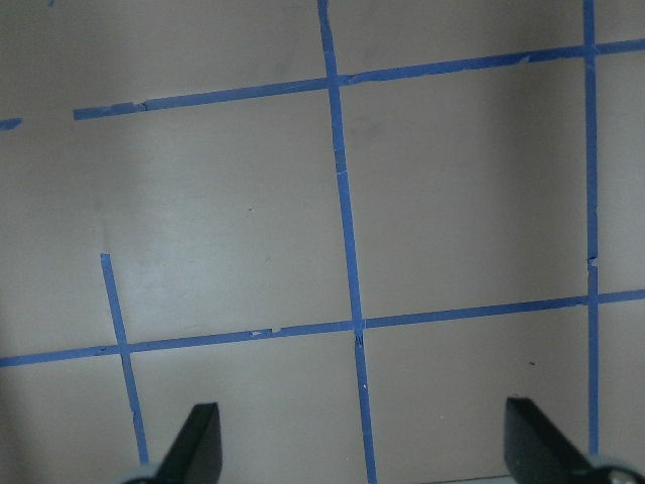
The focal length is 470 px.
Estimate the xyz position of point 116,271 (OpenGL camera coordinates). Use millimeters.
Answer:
(-215, -33, -472)

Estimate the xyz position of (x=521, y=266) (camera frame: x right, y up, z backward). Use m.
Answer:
(0.193, -0.028, -0.465)

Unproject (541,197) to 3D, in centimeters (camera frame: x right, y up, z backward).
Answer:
(20.7, 4.1, -45.2)

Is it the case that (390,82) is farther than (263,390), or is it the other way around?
(263,390)

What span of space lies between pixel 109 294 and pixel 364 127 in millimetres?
307

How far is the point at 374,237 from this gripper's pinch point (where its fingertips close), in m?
0.310

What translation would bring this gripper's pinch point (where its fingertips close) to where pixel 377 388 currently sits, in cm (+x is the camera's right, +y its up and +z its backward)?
(4.1, -9.8, -33.2)

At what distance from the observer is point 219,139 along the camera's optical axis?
0.446 metres

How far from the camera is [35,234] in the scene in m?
0.467

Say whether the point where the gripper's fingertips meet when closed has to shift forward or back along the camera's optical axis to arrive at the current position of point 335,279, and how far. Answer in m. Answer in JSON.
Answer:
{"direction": "forward", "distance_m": 0.310}

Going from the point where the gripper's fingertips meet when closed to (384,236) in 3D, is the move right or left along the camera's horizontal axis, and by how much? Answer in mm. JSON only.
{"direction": "right", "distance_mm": 45}

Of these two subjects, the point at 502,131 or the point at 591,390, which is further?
the point at 591,390

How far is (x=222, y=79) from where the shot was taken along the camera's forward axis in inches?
17.17

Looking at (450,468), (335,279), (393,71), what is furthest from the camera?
(450,468)

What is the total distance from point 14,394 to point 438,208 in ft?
1.609

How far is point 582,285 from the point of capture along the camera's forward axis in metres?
0.467

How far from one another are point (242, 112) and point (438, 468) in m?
0.427

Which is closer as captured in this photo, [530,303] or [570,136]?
[570,136]

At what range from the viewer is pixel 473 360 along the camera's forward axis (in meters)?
0.484

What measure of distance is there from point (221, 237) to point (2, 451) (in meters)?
0.352

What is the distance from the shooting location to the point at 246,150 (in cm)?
44.8

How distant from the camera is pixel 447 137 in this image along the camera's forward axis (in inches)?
17.43

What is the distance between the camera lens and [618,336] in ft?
1.563

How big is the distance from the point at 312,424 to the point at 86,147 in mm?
364

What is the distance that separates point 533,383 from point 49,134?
1.796ft

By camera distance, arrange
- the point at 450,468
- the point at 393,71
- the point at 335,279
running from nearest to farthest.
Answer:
the point at 393,71 < the point at 335,279 < the point at 450,468

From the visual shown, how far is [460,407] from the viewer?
49.4 centimetres
